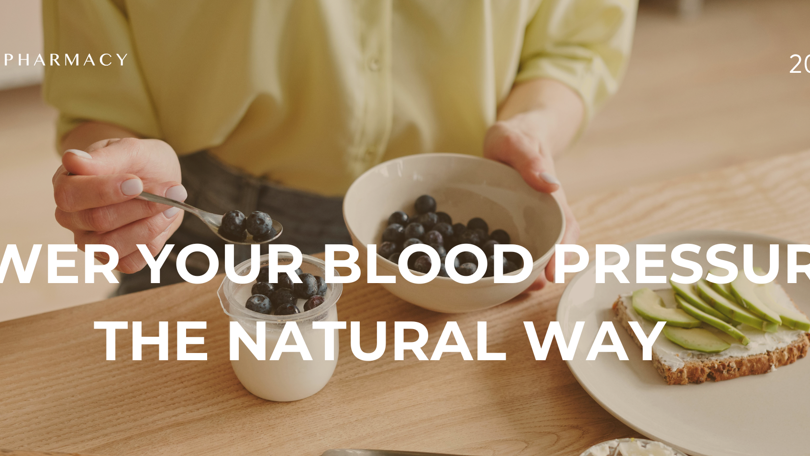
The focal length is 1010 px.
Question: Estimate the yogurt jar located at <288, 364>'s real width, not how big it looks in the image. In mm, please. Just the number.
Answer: 65

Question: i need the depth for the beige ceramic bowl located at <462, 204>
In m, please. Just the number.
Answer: 0.771

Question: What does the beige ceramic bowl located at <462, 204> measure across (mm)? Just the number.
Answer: 164

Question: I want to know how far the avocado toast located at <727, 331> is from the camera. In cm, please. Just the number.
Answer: 66.8

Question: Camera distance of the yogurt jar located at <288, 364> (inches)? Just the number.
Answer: 24.9

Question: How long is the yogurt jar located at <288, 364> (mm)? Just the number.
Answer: 94

